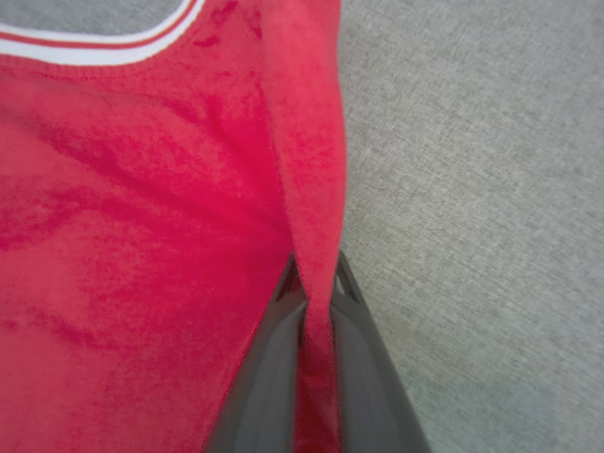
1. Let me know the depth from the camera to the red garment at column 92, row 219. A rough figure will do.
12 centimeters.
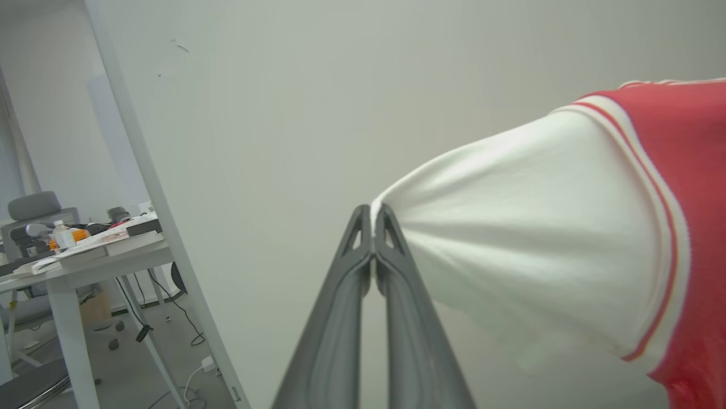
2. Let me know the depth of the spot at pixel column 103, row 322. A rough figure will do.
202 centimeters.
